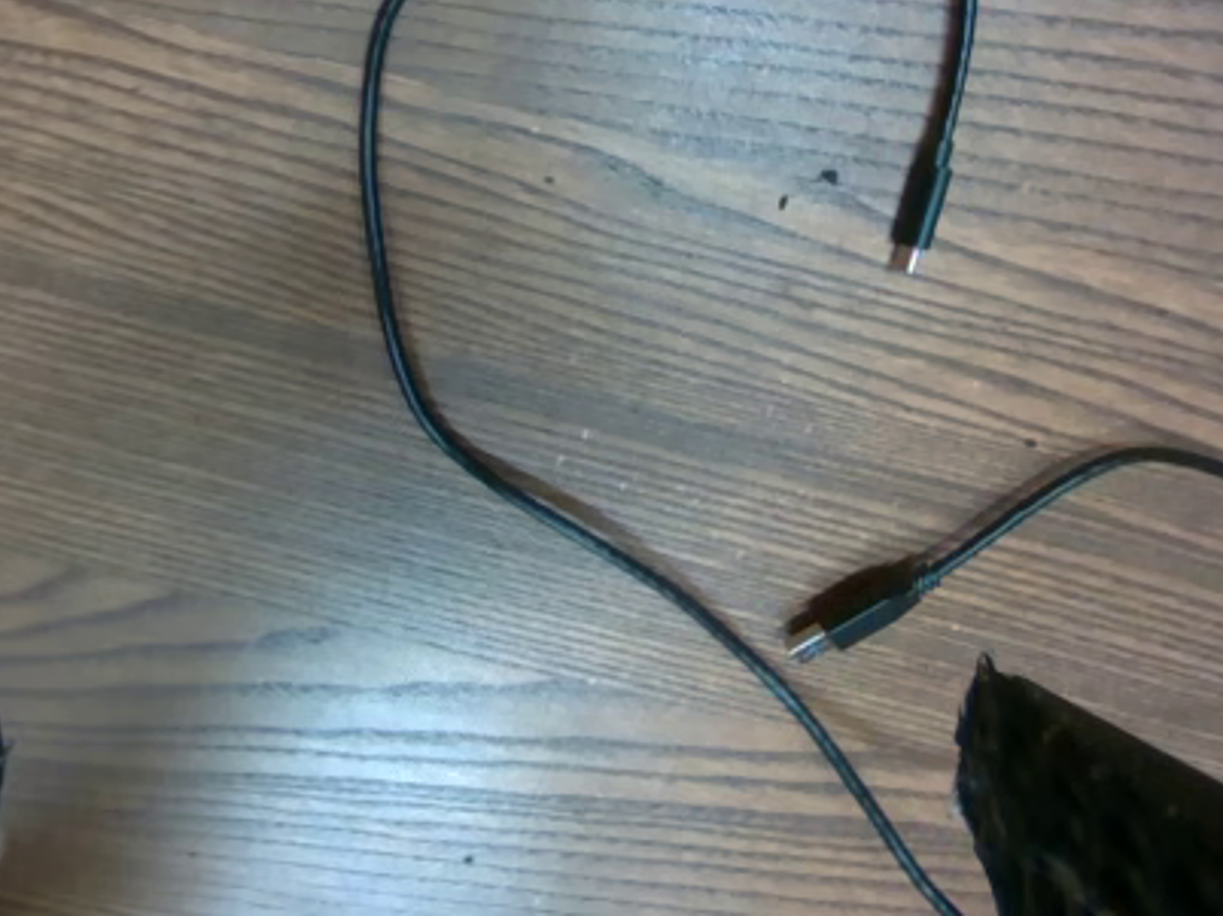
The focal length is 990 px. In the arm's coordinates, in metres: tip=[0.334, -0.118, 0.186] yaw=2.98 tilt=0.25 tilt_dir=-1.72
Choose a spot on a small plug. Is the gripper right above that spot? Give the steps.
Small plug: pixel (862, 607)
Where the gripper would land: (490, 352)
Error right in the picture ≈ 0.113 m
Error up in the picture ≈ -0.075 m
Picture right, in the arm's axes = (cos(yaw), sin(yaw)) = (cos(2.98), sin(2.98)) = (-0.987, 0.161)
Picture up, in the arm's axes = (-sin(yaw), cos(yaw)) = (-0.161, -0.987)
Move = error right × picture right + error up × picture up = 0.113 × (-0.987, 0.161) + (-0.075) × (-0.161, -0.987) = (-0.099, 0.092) m
Target = tip + move = (0.334, -0.118) + (-0.099, 0.092) = (0.235, -0.026) m
Distance to move = √((-0.099)² + 0.092²) = 0.135 m
Lined up (within 0.02 m)? 0.135 ≥ 0.02, so no
